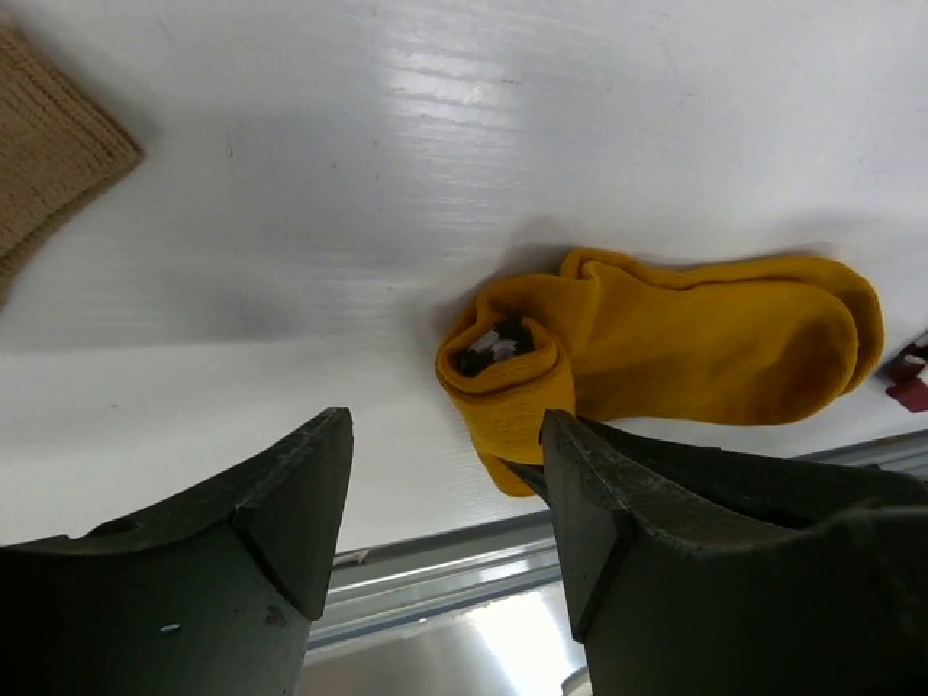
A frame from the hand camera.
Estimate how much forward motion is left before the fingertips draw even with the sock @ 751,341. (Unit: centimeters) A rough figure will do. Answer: 7
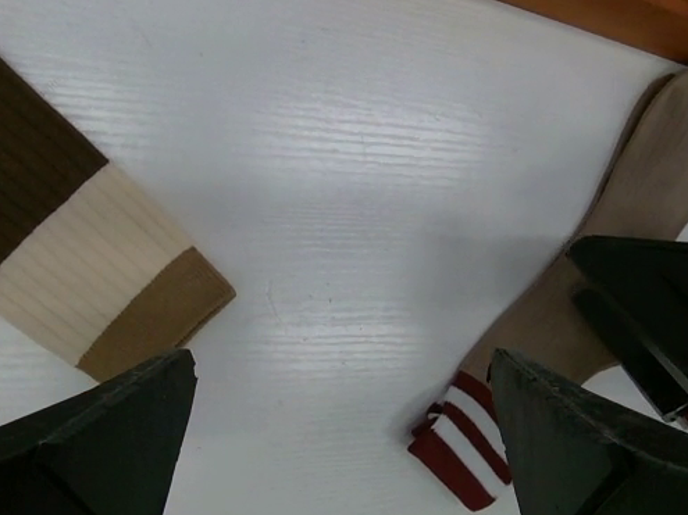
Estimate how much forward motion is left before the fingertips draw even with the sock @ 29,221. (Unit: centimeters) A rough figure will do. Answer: 8
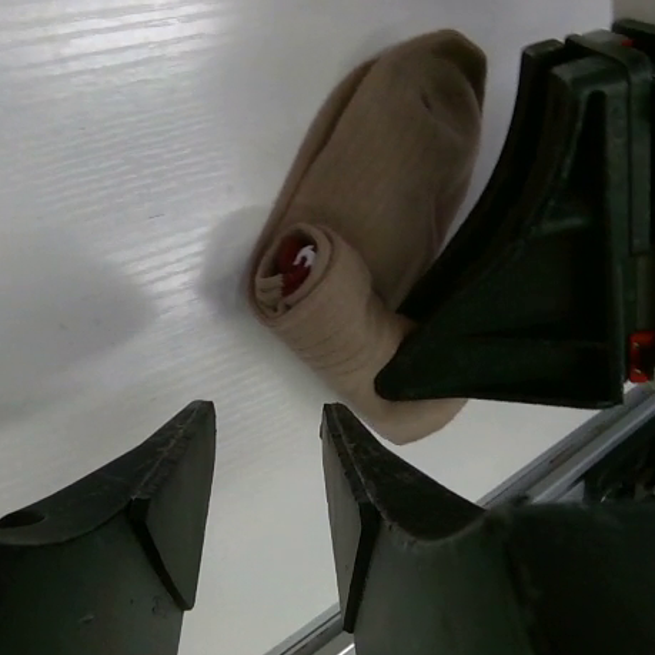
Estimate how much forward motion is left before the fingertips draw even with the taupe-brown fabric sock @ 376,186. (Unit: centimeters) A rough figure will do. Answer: 10
